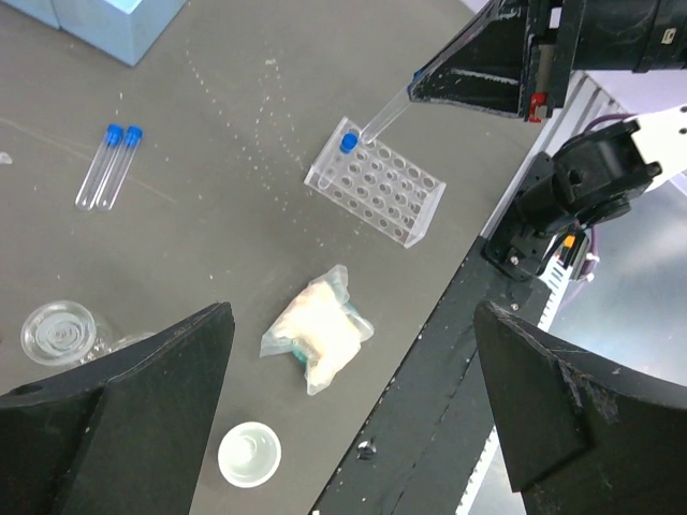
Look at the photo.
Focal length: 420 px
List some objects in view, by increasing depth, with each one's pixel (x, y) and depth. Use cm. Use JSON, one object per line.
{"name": "small white cup", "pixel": [249, 455], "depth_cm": 31.9}
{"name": "clear glass container", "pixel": [59, 333], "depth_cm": 32.4}
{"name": "plastic bag", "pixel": [320, 326], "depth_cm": 36.0}
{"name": "blue box", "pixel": [126, 30], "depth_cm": 36.9}
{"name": "clear test tube rack", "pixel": [373, 182], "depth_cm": 46.7}

